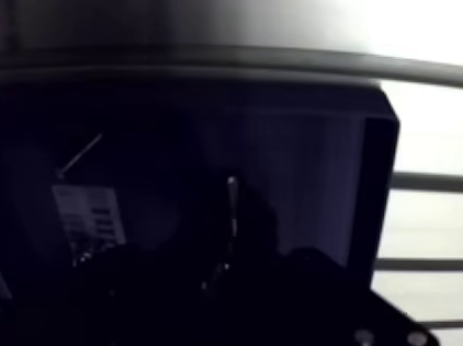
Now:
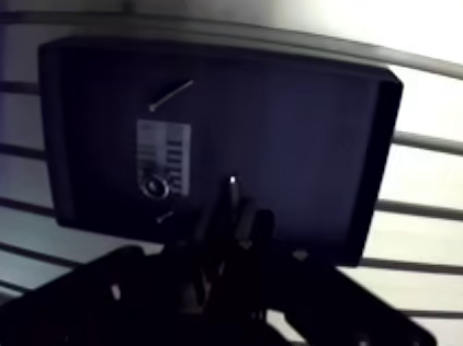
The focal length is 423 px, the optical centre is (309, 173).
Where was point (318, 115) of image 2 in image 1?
[279, 163]
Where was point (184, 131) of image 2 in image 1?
[109, 197]
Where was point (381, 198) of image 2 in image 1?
[381, 257]
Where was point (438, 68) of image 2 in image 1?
[450, 77]
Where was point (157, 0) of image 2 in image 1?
[44, 29]
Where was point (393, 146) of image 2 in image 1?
[392, 192]
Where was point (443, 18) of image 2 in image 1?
[453, 2]
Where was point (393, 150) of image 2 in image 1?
[392, 197]
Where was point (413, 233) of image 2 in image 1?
[426, 291]
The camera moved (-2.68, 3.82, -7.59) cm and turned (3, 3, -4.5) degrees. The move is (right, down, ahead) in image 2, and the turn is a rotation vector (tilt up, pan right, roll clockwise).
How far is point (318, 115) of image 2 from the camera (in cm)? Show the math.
Same point in image 1: (279, 163)
Lens distortion: small
Without the rotation = (279, 163) rotated by (-3, -3, 4.5) degrees = (257, 182)
Parallax in y = 182 - 115 = 67 px
Pixels from centre = 182 - 173 = 9 px
Depth = (focal length · move down - pixels from centre · move ahead) / parallax = (423 · 3.82 - 9 · (-7.59)) / 67 = (1615.86 - (-68.31)) / 67 = 1684.17 / 67 = 25.1 cm
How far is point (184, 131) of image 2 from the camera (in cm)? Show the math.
Same point in image 1: (109, 197)
Lens distortion: too large to triangulate
Estimated depth ≈ 25.1 cm
